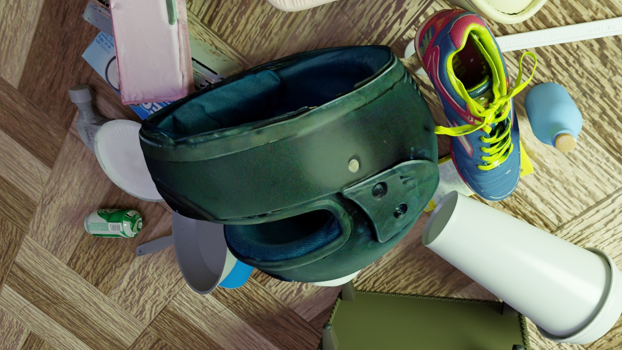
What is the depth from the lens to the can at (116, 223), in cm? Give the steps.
Edges: (84, 222), (142, 223)
Physical size parallel to the image plane ~ 10.9 cm
Size in pixels = sqrt((142 - 84)**2 + (223 - 222)**2) = 58 px
Focal length ~ 450 px
Distance from the camera = focal length * physical size / size in pixels = 450 * 10.9 / 58 = 84.6 cm
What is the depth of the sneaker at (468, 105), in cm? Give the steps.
Edges: (475, 13), (475, 193)
Physical size parallel to the image plane ~ 19.3 cm
Size in pixels = 193 - 13 = 180 px
Distance from the camera = focal length * physical size / size in pixels = 450 * 19.3 / 180 = 48.2 cm
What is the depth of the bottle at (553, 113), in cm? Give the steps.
Edges: (558, 84), (558, 150)
Physical size parallel to the image plane ~ 7.2 cm
Size in pixels = 150 - 84 = 66 px
Distance from the camera = focal length * physical size / size in pixels = 450 * 7.2 / 66 = 49.1 cm
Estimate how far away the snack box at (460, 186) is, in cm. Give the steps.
Edges: (423, 209), (533, 167)
Physical size parallel to the image plane ~ 15.6 cm
Size in pixels = sqrt((533 - 423)**2 + (209 - 167)**2) = 118 px
Distance from the camera = focal length * physical size / size in pixels = 450 * 15.6 / 118 = 59.5 cm
